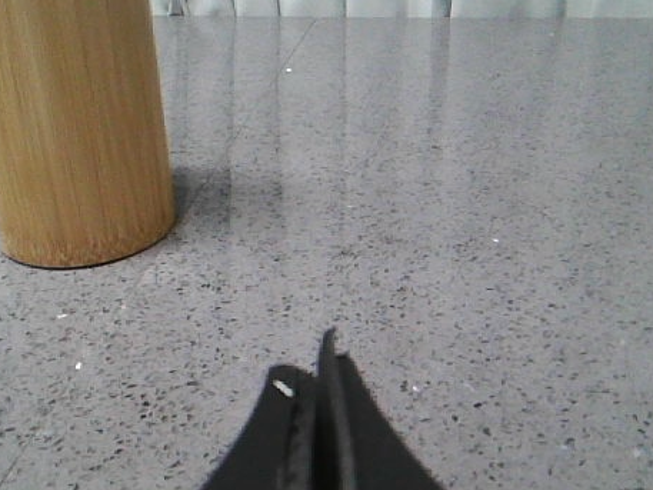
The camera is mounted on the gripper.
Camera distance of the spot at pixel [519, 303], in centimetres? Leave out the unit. 27.5
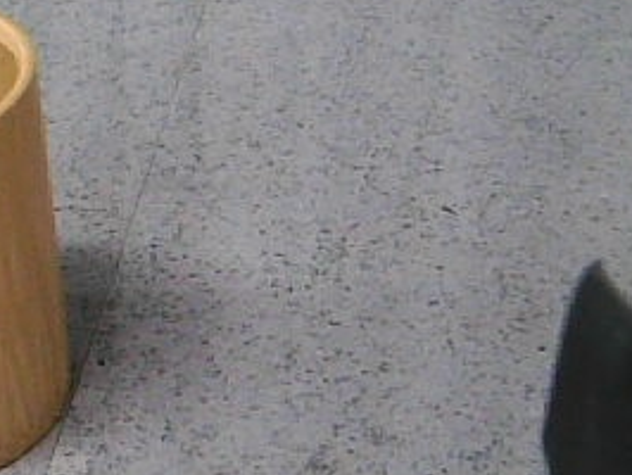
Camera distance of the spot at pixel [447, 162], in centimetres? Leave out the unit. 50.2
